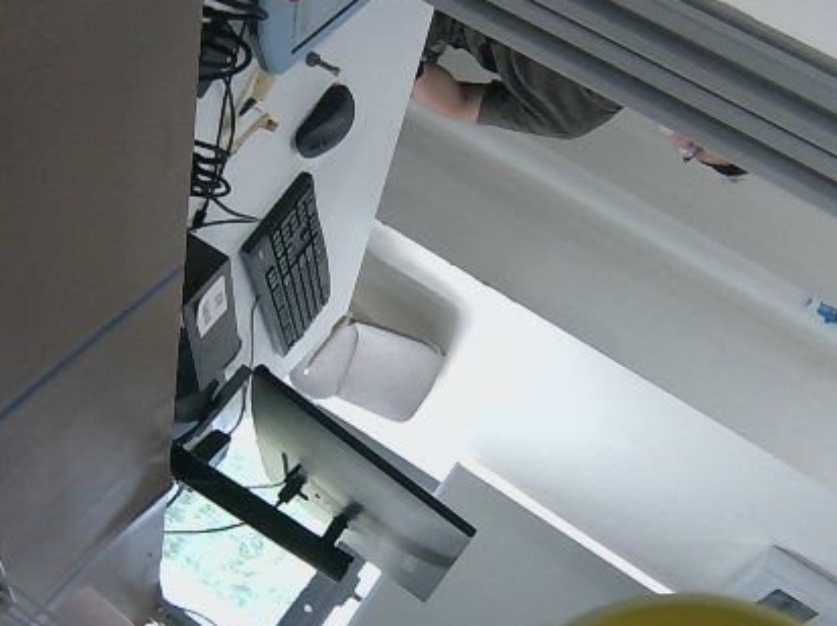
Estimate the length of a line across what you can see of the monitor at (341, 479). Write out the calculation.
Physical size ≈ 31.2 cm
Endpoints: (252, 416), (454, 559)
Size in the image = √((454 - 252)² + (559 - 416)²) = 247 px
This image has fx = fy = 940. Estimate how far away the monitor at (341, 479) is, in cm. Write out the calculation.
Depth = focal length × physical size / size in the image = 940 × 31.2 / 247 = 118.7 cm
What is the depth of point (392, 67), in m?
1.34
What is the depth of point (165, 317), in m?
0.87
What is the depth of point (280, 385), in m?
1.08
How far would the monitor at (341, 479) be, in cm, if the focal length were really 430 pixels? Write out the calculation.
Depth = focal length × physical size / size in the image = 430 × 31.2 / 247 = 54.3 cm
